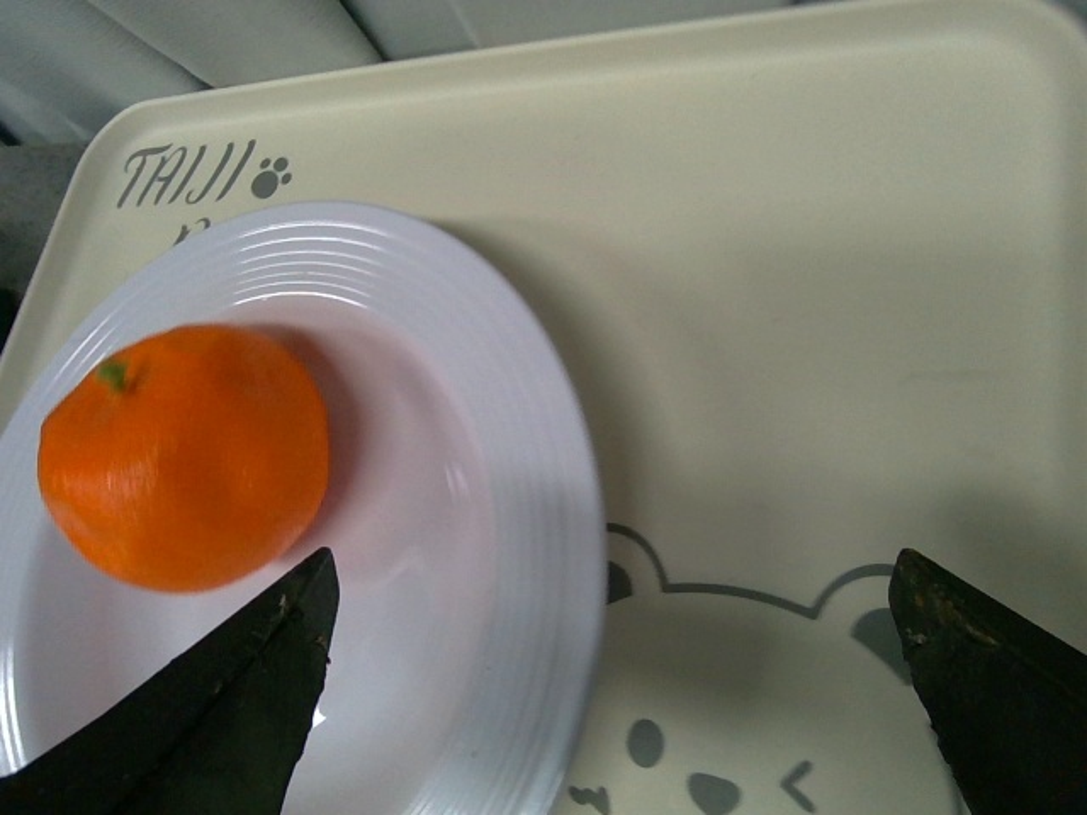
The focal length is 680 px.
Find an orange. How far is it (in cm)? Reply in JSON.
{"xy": [182, 459], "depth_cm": 16.0}
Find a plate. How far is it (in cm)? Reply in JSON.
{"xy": [462, 518], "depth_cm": 19.3}
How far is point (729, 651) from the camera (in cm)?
16.0
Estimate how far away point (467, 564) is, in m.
0.188
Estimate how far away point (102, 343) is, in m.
0.235
